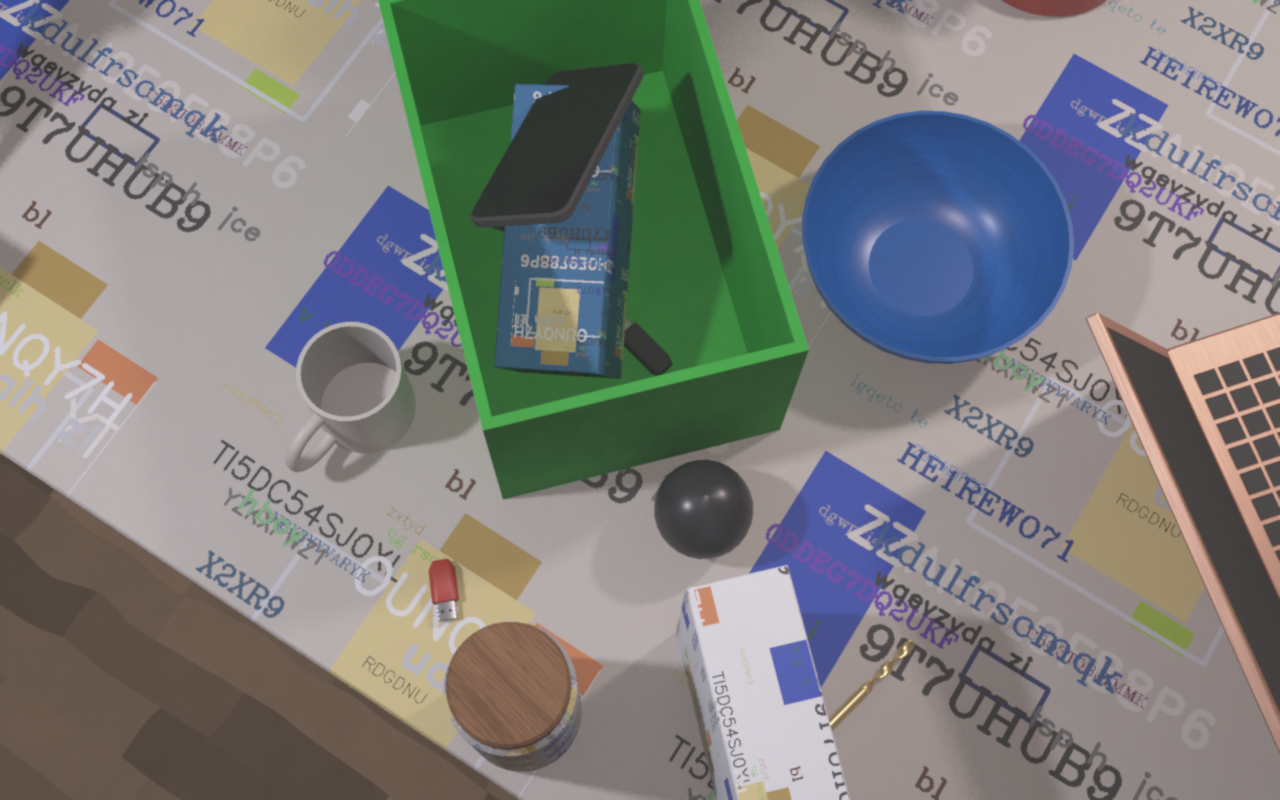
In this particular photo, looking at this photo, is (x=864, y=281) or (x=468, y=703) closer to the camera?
(x=468, y=703)

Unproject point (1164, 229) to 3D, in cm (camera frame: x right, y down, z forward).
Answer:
(38.6, -12.5, 113.6)

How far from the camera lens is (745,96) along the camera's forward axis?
116.4 centimetres

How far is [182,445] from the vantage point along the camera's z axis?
107.6 cm

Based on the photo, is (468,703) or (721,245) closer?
(468,703)

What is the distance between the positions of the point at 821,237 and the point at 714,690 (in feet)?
1.215

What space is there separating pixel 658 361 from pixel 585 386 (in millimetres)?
55

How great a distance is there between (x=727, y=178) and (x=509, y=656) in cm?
34.5

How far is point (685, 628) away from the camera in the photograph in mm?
952

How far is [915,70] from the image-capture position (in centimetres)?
117.3

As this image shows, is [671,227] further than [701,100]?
Yes

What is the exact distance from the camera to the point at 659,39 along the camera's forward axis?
112.1 cm

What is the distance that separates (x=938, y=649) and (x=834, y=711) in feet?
0.272

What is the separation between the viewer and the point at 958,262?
1.121m

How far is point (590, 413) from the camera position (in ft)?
3.049

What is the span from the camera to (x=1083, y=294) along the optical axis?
1120 millimetres

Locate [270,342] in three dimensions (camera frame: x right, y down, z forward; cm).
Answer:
(-26.3, -4.1, 109.9)
